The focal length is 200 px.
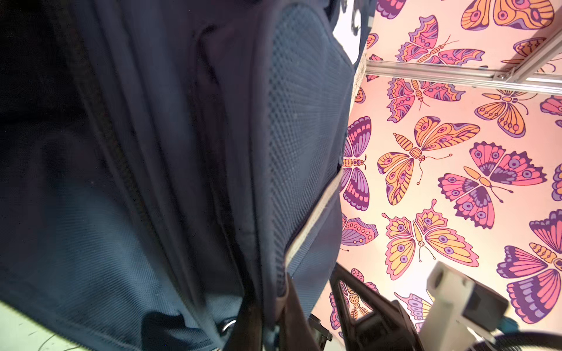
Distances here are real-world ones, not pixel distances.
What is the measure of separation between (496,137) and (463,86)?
0.17 metres

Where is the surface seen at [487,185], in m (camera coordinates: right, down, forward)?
(0.623, 0.037, 0.566)

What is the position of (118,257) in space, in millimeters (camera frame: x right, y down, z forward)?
(-80, 42, 102)

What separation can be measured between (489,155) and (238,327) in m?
0.83

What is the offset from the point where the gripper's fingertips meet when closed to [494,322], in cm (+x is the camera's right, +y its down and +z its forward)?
(18.7, 6.8, 7.0)

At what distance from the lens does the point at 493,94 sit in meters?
0.59

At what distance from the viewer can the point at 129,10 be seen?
54mm

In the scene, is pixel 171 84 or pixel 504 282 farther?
pixel 504 282

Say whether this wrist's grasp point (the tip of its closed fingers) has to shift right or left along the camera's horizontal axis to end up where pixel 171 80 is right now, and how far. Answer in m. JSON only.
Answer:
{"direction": "left", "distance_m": 0.031}

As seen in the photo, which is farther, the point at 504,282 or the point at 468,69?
the point at 468,69

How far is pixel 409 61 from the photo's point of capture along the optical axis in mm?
658

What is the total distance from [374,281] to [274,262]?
74.6 cm

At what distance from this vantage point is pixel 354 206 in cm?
71.5

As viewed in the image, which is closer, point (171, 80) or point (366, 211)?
point (171, 80)

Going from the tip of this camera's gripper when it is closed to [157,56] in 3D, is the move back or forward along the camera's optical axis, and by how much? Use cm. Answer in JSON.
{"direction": "back", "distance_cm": 3.7}

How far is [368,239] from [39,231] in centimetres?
76.4

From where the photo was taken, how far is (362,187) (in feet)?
2.34

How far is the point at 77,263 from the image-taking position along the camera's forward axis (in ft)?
0.30

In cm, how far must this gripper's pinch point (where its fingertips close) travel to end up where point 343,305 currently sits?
18.2

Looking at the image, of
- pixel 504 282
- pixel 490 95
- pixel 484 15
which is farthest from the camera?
pixel 490 95

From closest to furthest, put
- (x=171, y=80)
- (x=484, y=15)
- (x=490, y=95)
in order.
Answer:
(x=171, y=80)
(x=484, y=15)
(x=490, y=95)

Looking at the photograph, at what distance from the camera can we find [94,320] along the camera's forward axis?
3.92 inches

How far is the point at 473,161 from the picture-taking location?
0.59m

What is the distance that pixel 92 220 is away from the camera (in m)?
0.09

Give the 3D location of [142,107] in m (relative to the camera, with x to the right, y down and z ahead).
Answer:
(-0.041, -0.019, 0.062)

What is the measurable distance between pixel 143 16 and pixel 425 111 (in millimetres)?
834

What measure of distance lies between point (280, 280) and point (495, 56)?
0.83 metres
